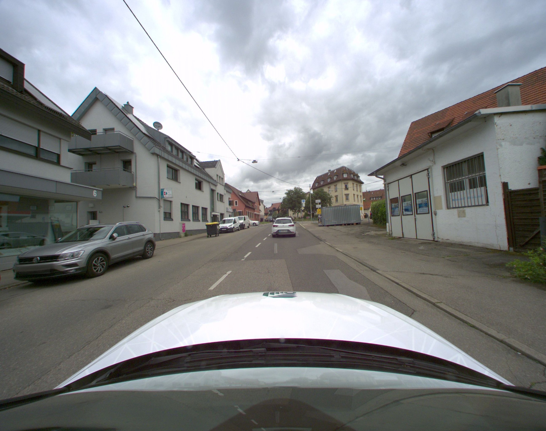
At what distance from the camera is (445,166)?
8.42 m

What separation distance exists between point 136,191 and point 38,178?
889cm

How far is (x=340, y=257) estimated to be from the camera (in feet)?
24.4

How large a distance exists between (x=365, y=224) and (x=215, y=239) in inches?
618

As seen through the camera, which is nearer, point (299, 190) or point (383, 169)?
point (383, 169)

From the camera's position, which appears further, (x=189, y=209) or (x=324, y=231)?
(x=189, y=209)

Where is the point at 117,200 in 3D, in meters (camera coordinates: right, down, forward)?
(-12.98, -1.12, 16.60)

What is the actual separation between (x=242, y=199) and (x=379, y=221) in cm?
3531

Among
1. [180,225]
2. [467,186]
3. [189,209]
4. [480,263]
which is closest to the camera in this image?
[480,263]

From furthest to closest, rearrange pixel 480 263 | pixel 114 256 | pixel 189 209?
1. pixel 189 209
2. pixel 114 256
3. pixel 480 263

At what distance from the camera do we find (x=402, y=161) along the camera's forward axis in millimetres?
10818

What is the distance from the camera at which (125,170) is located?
62.8 ft

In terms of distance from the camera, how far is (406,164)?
35.7ft

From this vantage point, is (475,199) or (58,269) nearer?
(58,269)

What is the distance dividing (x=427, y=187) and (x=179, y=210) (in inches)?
773

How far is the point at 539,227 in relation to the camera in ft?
13.5

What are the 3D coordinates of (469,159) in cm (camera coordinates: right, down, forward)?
(703, -197, 746)

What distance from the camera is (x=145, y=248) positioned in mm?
8737

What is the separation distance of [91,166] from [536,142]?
92.4 feet

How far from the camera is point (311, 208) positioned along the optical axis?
5174 cm

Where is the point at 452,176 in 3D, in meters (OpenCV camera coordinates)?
(7.14, -1.51, 8.29)

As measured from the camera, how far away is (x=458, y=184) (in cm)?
860

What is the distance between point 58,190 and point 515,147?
16.9m
